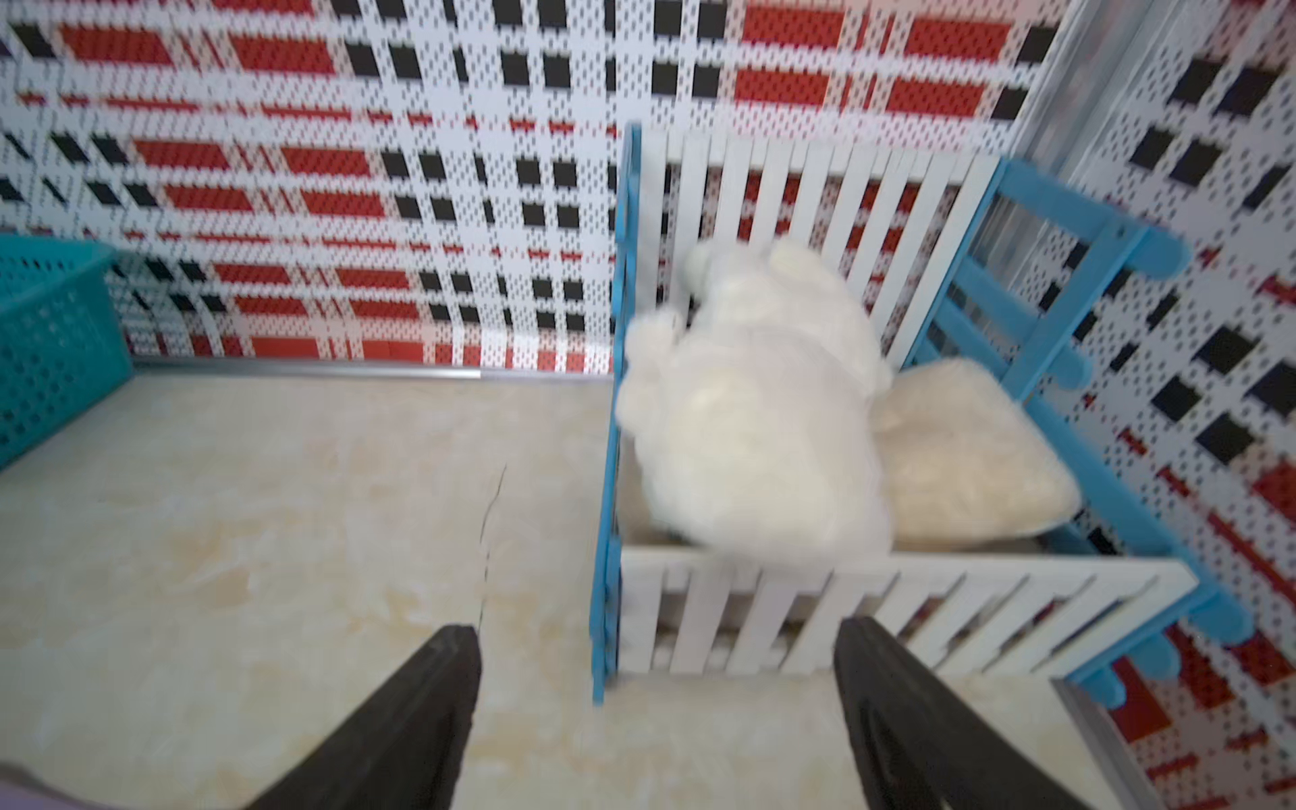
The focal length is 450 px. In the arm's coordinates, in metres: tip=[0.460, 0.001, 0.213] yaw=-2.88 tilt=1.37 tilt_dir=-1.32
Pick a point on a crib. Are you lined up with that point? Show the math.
Crib: pixel (912, 596)
Going straight down, the gripper lands: below the picture
Offset right in the picture ≈ 0.139 m
Offset up in the picture ≈ 0.083 m
Picture right, in the arm's axes = (cos(yaw), sin(yaw)) = (cos(-2.88), sin(-2.88)) = (-0.966, -0.259)
Picture up, in the arm's axes = (-sin(yaw), cos(yaw)) = (0.259, -0.966)
Move = offset right × picture right + offset up × picture up = 0.139 × (-0.966, -0.259) + 0.083 × (0.259, -0.966) = (-0.113, -0.116) m
Goal = tip + move = (0.460, 0.001) + (-0.113, -0.116) = (0.347, -0.115) m
Distance to move = √((-0.113)² + (-0.116)²) = 0.162 m
Lined up (within 0.02 m)? 0.162 ≥ 0.02, so no
